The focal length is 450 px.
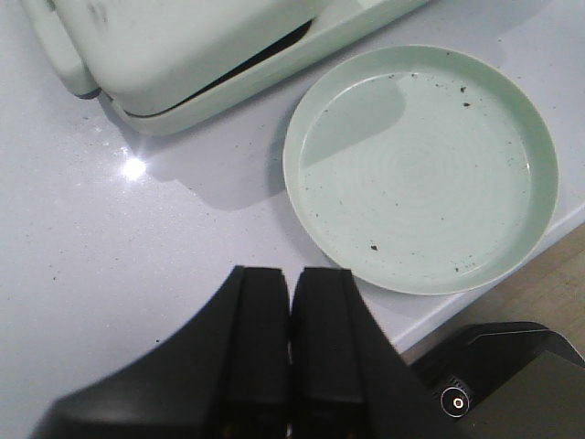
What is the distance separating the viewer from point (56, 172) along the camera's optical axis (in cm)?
33.4

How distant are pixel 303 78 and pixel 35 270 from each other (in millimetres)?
238

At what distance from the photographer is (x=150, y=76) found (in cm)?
25.1

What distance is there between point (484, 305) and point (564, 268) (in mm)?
215

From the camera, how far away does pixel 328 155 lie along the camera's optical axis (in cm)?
32.5

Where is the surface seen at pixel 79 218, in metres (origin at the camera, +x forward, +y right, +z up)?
(0.321, -0.152, -0.013)

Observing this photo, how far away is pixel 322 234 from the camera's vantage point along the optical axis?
0.997ft

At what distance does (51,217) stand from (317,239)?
191 millimetres

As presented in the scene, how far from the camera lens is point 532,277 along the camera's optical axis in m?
1.069

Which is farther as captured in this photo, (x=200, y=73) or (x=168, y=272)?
(x=168, y=272)

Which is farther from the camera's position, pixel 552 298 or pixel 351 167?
pixel 552 298

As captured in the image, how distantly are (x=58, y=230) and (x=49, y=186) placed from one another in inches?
1.43

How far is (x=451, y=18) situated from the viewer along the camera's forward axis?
361 millimetres

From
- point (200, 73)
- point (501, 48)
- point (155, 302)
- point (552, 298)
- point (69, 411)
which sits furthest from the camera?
point (552, 298)

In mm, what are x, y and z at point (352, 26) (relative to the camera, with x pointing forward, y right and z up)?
(309, 40, 118)

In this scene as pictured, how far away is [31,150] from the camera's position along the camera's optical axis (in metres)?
0.341

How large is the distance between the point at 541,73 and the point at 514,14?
0.187ft

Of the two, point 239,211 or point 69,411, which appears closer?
point 69,411

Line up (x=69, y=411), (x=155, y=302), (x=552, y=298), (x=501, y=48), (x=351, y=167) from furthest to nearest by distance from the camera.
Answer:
(x=552, y=298) > (x=501, y=48) > (x=351, y=167) > (x=155, y=302) > (x=69, y=411)

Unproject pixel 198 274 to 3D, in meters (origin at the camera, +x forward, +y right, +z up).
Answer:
(0.306, -0.064, -0.052)

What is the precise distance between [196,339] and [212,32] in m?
0.209

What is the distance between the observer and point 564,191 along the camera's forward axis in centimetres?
31.2

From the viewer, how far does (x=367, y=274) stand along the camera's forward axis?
0.290 m
